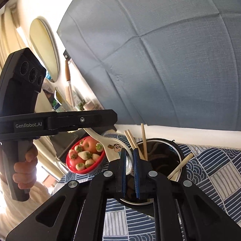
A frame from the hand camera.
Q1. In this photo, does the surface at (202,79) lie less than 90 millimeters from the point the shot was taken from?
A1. Nope.

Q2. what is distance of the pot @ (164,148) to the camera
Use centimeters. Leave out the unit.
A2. 15.2

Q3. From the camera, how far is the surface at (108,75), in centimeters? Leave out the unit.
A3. 40.2

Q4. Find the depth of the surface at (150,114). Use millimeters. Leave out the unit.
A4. 405

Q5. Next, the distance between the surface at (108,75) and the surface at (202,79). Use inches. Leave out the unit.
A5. 12.4

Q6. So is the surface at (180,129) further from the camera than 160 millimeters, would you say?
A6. Yep.

